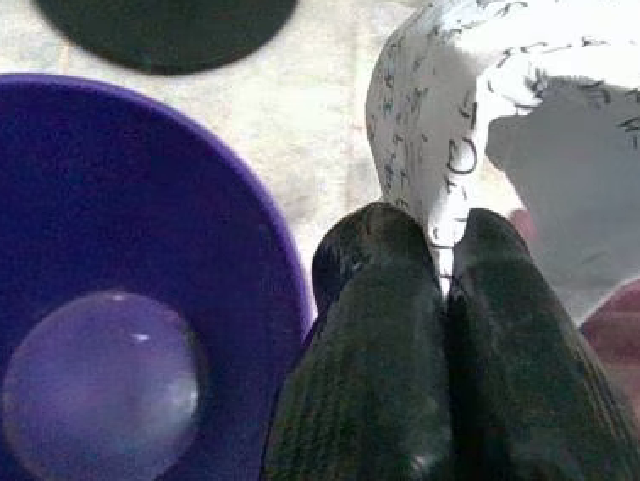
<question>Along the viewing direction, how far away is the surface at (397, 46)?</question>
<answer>9.7 cm</answer>
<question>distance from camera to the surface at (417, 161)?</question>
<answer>8.2 cm</answer>
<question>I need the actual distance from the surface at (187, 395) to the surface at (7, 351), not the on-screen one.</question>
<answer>14.6 cm</answer>
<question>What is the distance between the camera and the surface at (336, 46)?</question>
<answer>71.8 cm</answer>
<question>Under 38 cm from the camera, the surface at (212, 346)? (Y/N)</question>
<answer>N</answer>
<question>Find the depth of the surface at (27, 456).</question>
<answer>56.1 cm</answer>
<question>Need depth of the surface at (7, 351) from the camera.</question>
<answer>57.1 cm</answer>
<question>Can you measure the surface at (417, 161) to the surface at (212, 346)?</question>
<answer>51.6 cm</answer>
